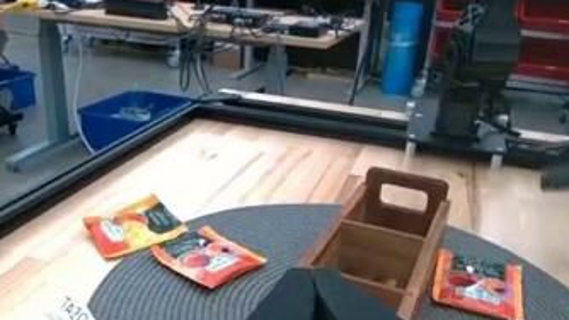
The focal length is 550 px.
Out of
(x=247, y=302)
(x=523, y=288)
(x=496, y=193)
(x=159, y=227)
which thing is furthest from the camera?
(x=496, y=193)

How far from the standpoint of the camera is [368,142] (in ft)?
2.499

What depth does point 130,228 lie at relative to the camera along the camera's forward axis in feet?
1.556

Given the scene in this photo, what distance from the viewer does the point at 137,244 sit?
45.2 cm

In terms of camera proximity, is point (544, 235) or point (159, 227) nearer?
point (159, 227)

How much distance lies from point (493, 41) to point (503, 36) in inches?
0.51

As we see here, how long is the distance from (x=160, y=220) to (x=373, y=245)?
196 millimetres

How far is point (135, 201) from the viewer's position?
54.1 centimetres

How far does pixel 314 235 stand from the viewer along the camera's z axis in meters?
0.498

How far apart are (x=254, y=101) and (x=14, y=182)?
2044mm

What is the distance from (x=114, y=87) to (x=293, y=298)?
374.1cm

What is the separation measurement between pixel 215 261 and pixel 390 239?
13.9 centimetres

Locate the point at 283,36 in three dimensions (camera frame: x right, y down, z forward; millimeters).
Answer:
(-6, -445, 2044)

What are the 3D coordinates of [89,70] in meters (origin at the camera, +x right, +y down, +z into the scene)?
(-1.407, -0.639, 3.968)

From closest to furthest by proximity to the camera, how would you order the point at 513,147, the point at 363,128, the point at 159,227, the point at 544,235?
the point at 159,227
the point at 544,235
the point at 513,147
the point at 363,128

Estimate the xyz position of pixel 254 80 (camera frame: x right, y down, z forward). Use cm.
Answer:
(-21.0, -53.8, 384.8)

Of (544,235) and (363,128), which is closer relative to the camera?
(544,235)

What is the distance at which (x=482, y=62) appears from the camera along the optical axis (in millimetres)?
671

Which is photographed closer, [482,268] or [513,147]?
[482,268]

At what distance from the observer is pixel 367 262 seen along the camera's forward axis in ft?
1.331

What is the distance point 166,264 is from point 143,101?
279.8 centimetres

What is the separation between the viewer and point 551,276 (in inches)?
18.23

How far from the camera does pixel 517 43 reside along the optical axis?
0.671 m
